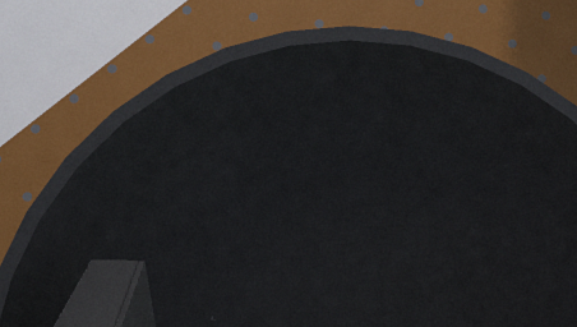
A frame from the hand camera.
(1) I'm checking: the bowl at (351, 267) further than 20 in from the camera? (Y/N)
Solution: N.
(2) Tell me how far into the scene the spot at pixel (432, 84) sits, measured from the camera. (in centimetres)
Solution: Around 16.4 cm.
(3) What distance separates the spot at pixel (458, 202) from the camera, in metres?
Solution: 0.191 m or so.
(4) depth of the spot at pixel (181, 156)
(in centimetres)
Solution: Roughly 17.5 cm.
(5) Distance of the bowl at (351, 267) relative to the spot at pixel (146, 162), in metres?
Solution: Straight line: 0.066 m.
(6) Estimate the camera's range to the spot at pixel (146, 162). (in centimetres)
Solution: Somewhere near 16.9 cm.
